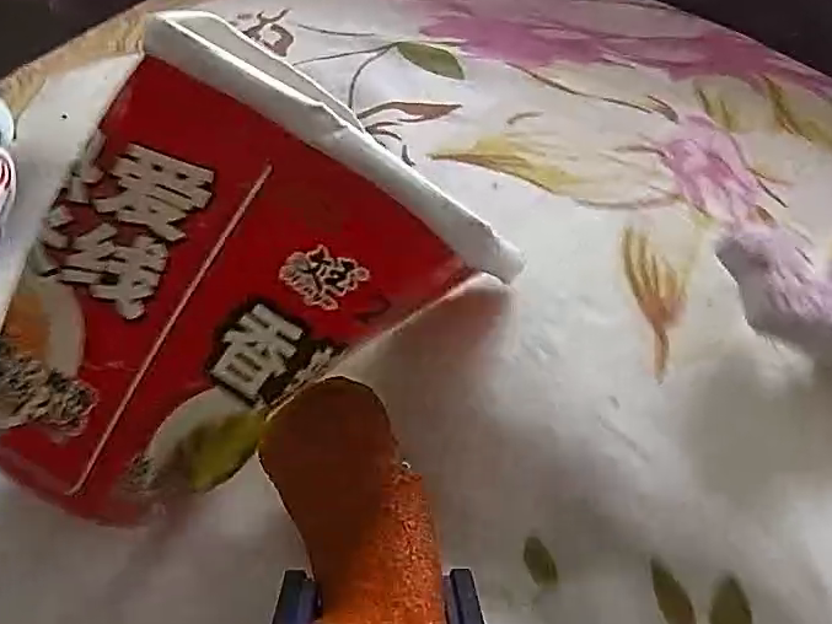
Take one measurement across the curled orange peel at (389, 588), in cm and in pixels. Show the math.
True span ~ 2.0 cm
Edge pixels: (316, 605), (444, 576)
Span in pixels = sqrt((444 - 316)**2 + (605 - 576)**2) = 131 px
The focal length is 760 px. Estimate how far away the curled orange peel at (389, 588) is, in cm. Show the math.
Distance from the camera = focal length * true span / span in pixels = 760 * 2.0 / 131 = 11.6 cm
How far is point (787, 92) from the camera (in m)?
0.20
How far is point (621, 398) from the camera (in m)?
0.14
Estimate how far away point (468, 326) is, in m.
0.15
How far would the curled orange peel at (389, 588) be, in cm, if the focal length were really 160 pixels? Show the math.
Distance from the camera = focal length * true span / span in pixels = 160 * 2.0 / 131 = 2.4 cm
